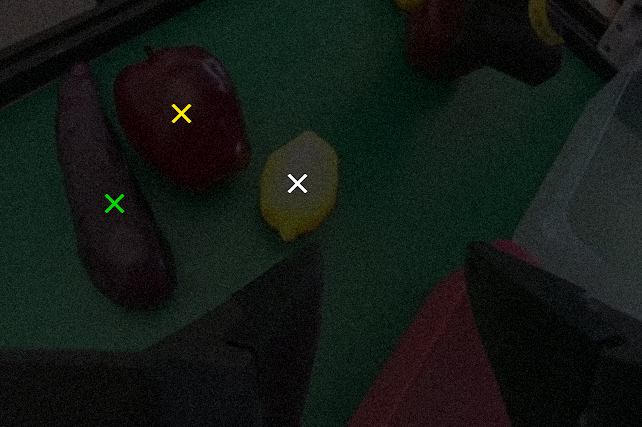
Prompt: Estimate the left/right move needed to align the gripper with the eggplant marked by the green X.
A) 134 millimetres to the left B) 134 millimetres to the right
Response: A

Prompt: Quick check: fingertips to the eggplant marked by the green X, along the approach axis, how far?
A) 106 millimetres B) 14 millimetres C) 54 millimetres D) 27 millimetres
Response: A

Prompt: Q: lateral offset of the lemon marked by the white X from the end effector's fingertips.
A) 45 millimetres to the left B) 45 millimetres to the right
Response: A

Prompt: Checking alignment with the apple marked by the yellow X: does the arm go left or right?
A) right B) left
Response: B

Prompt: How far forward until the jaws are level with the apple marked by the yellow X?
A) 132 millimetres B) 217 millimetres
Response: A

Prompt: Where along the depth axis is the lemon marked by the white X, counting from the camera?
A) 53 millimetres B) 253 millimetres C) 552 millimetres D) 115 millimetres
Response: B

